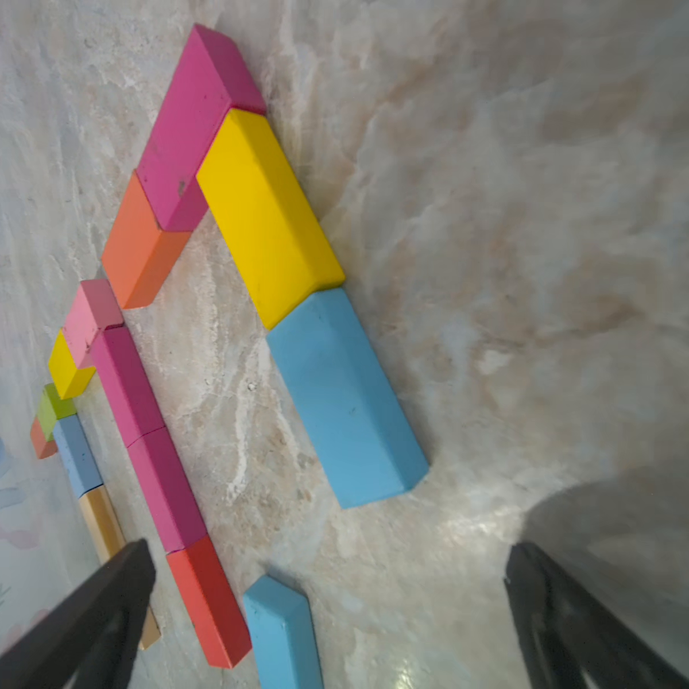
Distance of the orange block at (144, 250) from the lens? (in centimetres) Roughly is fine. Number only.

17

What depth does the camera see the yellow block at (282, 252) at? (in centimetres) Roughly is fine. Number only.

12

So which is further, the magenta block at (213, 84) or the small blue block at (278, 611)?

small blue block

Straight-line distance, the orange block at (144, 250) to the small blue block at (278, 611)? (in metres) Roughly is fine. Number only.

0.15

